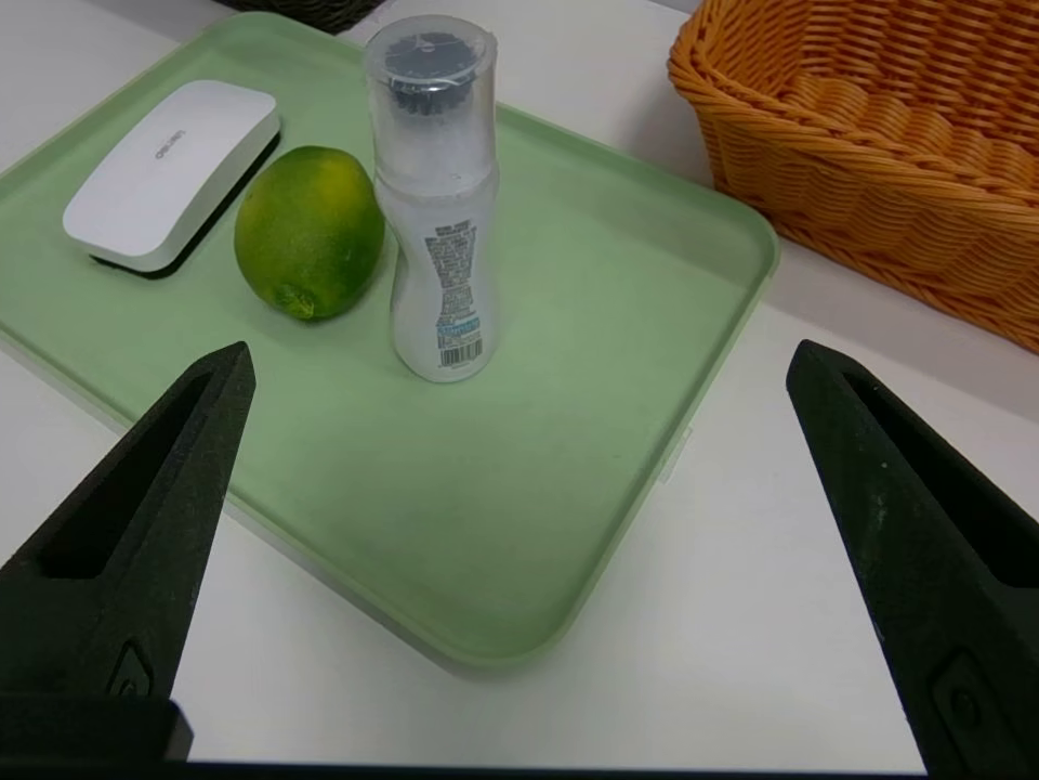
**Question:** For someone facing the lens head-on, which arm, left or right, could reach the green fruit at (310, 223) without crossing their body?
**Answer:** Right.

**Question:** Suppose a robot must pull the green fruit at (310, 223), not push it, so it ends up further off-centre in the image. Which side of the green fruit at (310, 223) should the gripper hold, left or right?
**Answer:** Left.

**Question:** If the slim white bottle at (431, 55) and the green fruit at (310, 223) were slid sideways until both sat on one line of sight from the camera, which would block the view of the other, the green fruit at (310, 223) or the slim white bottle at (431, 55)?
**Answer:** The slim white bottle.

